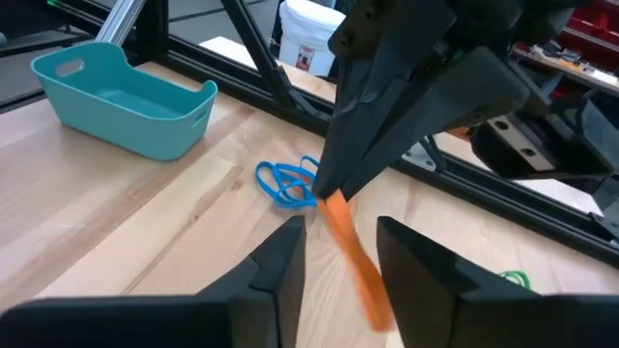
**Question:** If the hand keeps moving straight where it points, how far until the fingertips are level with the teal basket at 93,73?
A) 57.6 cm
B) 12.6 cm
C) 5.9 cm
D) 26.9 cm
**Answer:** D

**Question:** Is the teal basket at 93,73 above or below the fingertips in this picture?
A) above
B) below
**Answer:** A

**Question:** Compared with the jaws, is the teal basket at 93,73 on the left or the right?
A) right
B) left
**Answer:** B

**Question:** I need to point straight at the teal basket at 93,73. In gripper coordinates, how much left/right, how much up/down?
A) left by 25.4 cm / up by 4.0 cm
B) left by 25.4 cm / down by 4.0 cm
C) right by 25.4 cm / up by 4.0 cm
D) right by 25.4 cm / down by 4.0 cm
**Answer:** A

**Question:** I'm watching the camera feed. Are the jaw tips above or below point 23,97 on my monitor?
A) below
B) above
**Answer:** A

